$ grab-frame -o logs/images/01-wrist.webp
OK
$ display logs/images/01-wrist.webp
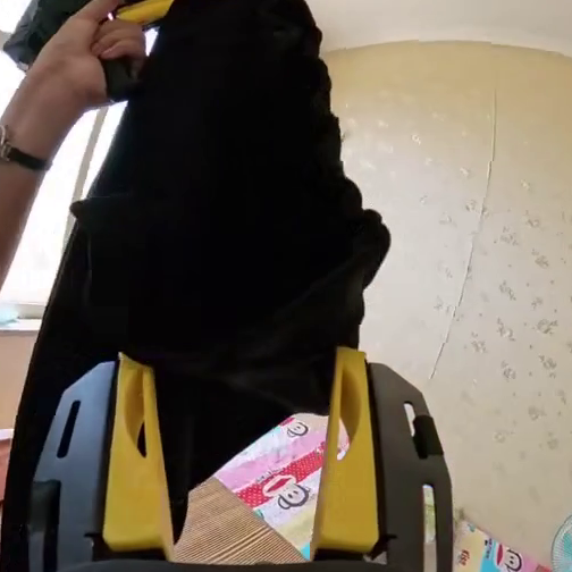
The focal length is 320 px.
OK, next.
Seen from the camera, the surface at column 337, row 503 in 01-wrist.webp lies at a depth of 6.0 centimetres.
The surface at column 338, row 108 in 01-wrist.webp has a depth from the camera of 202.3 centimetres.
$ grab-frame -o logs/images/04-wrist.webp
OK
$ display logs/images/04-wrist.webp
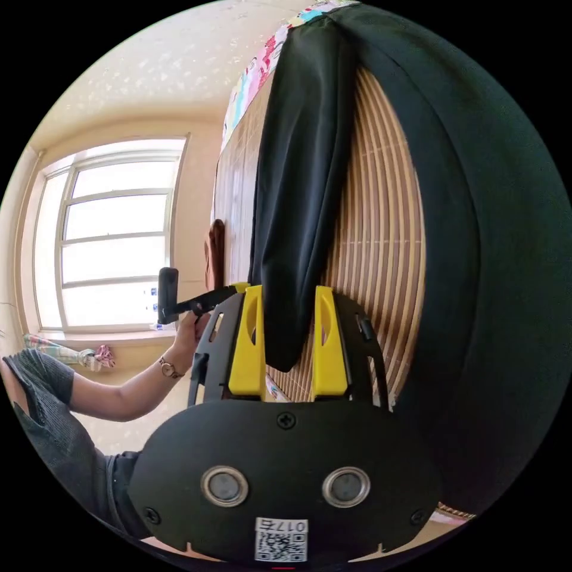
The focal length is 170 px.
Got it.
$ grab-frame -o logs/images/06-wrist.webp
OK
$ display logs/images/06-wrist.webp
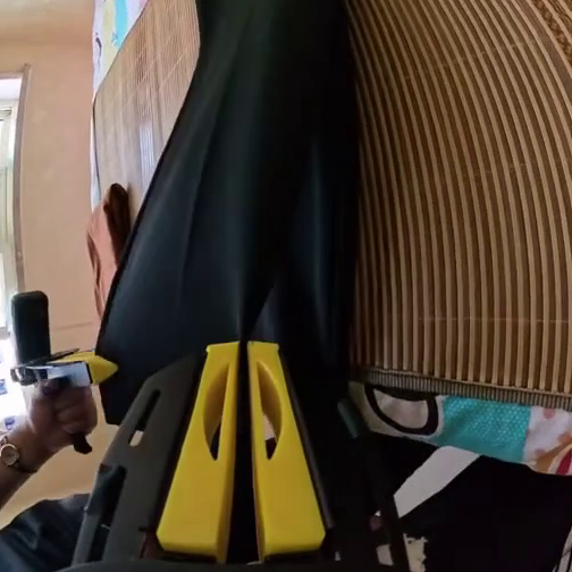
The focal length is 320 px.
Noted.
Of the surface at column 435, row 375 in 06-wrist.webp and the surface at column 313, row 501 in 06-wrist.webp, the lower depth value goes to the surface at column 313, row 501 in 06-wrist.webp.
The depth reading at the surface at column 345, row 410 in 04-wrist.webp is 4.6 centimetres.
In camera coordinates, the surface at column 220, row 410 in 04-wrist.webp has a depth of 4.6 centimetres.
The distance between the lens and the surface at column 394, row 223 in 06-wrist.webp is 18.5 centimetres.
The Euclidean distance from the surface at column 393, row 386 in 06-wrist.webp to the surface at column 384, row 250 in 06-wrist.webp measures 8.3 centimetres.
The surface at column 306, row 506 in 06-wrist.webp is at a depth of 5.9 centimetres.
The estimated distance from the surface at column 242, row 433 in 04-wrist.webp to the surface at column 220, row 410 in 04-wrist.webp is 1.1 centimetres.
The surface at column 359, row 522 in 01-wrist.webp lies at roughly 5.6 centimetres from the camera.
